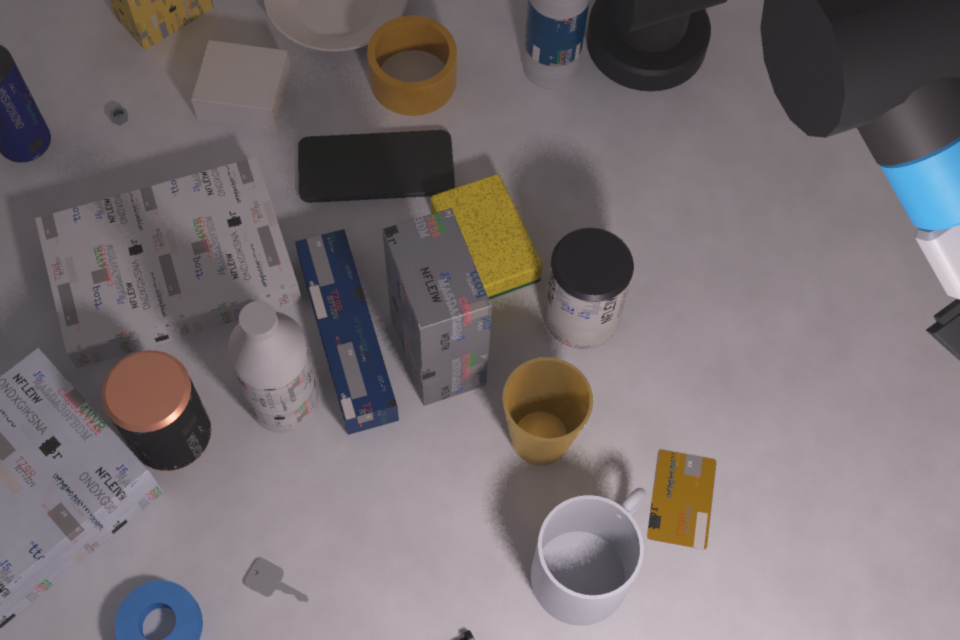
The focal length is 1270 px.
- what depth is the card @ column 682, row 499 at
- 115 centimetres
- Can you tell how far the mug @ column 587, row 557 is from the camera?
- 112 centimetres
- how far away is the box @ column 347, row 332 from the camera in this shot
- 117 centimetres
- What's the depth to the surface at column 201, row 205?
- 122 centimetres
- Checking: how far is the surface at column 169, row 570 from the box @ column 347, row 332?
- 26 centimetres
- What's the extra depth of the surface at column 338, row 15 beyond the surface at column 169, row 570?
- 25 centimetres
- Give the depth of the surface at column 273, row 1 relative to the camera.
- 135 centimetres
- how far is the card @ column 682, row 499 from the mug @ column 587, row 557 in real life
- 10 centimetres
